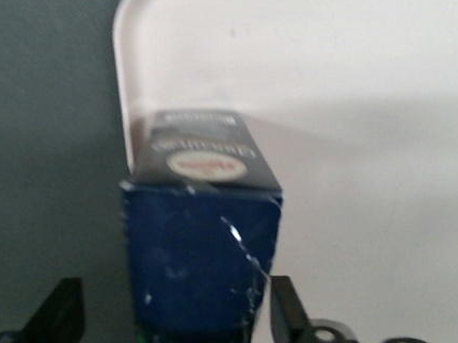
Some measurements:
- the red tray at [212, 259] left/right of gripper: not in the image
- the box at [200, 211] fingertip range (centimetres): 6.1
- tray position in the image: [392, 104]
